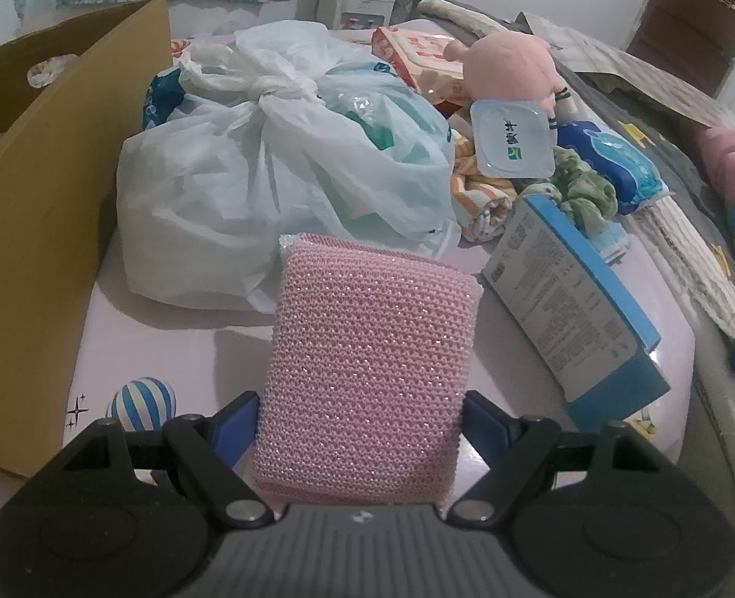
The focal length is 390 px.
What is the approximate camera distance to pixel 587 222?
24.2cm

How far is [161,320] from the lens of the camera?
0.197 meters

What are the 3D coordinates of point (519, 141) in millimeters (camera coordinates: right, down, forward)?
(112, -115, 253)

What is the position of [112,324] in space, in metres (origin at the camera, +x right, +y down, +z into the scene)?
(-0.147, 0.014, 0.190)

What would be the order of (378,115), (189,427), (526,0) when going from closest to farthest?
(189,427), (378,115), (526,0)

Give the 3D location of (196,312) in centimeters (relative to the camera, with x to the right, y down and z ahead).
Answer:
(-9.7, 0.7, 20.4)

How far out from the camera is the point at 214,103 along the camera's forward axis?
17.6 centimetres

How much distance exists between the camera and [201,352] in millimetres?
192

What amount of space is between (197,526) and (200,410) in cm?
13.5

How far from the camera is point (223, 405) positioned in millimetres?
179

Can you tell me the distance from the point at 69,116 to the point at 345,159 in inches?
5.96

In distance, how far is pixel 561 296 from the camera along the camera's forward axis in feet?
0.629

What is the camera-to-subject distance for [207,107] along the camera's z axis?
173mm

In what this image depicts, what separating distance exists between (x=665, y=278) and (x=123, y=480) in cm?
40.9

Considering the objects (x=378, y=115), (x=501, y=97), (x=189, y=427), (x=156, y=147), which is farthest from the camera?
(x=501, y=97)

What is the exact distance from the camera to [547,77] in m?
0.282

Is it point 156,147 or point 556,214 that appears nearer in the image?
point 156,147

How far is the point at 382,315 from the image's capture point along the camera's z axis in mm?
122

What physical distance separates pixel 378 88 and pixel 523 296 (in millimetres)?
148

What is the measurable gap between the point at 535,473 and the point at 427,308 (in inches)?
2.55

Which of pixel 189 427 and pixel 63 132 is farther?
pixel 63 132

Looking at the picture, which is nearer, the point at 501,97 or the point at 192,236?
the point at 192,236

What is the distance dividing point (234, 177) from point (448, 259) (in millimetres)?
149
